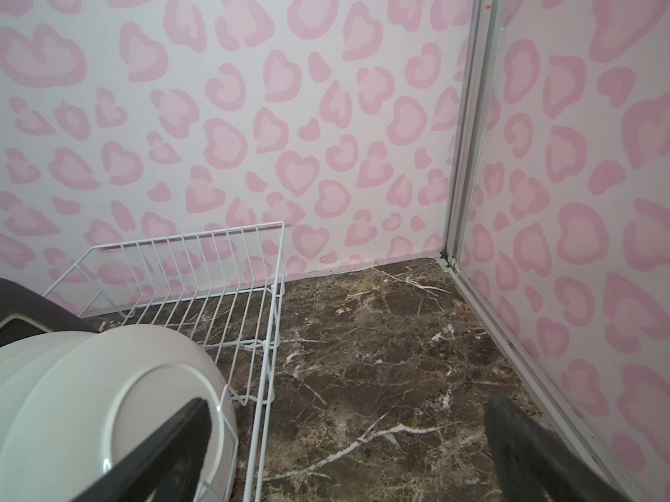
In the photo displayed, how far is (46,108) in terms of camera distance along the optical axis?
1.337ft

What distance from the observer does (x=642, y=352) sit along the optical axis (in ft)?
0.91

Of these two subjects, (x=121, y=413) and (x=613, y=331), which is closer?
(x=121, y=413)

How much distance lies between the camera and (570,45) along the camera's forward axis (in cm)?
30.7

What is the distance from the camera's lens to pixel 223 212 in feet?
1.68

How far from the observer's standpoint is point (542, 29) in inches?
13.24

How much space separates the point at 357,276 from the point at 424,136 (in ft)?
0.88

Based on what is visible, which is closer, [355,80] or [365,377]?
[365,377]

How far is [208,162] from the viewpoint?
1.535ft

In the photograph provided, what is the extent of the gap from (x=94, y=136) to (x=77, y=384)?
0.37 m

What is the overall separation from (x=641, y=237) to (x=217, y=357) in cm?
52.7

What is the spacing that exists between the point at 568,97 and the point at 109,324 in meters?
0.76

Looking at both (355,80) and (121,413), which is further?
(355,80)

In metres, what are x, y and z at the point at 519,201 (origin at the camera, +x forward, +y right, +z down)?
(0.416, 0.281, -0.070)

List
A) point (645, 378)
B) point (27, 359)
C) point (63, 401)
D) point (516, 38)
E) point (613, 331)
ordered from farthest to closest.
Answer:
point (516, 38) > point (613, 331) > point (645, 378) > point (27, 359) > point (63, 401)

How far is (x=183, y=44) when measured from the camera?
1.280 feet

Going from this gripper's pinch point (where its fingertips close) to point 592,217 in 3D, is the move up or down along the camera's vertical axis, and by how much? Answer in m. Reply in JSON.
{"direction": "up", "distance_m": 0.087}

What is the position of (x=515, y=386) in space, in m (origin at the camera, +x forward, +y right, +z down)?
(0.345, 0.229, 0.161)

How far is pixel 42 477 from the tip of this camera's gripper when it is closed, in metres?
0.21

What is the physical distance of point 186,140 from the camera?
447 millimetres

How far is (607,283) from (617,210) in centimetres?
7.7

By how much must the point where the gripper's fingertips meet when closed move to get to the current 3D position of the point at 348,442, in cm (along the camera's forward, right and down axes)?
(22.4, 1.3, 15.4)

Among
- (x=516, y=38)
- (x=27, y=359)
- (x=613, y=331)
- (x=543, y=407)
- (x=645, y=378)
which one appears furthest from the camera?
(x=516, y=38)

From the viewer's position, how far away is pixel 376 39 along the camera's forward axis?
41.1 cm

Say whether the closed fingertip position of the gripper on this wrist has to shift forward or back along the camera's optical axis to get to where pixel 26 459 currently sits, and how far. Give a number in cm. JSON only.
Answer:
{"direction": "forward", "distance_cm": 8.2}

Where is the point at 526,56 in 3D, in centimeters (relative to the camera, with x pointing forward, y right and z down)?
(36.5, 25.7, -24.5)

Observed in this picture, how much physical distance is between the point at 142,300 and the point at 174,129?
321 mm
